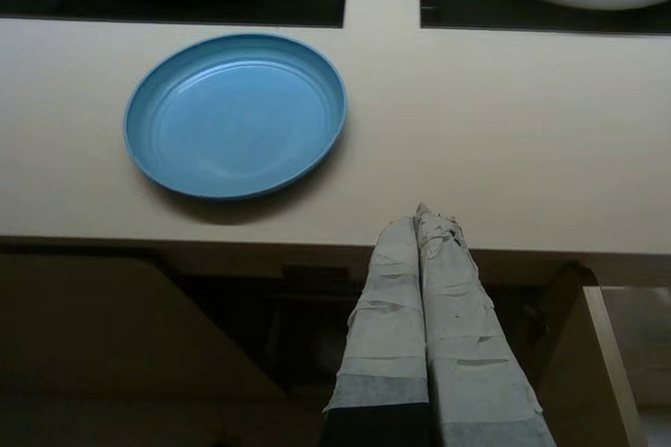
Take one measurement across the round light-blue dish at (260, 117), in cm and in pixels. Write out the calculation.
Real size: about 19.9 cm
Opposite edges: (124, 117), (346, 117)
Size in the image = 346 - 124 = 222 px
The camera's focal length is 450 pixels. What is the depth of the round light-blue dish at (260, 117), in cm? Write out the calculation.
Distance = focal length * real size / size in the image = 450 * 19.9 / 222 = 40.3 cm
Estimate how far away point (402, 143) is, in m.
0.424
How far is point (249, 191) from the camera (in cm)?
37.2
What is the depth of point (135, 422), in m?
1.215
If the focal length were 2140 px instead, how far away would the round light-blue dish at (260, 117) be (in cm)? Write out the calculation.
Distance = focal length * real size / size in the image = 2140 * 19.9 / 222 = 191.8 cm
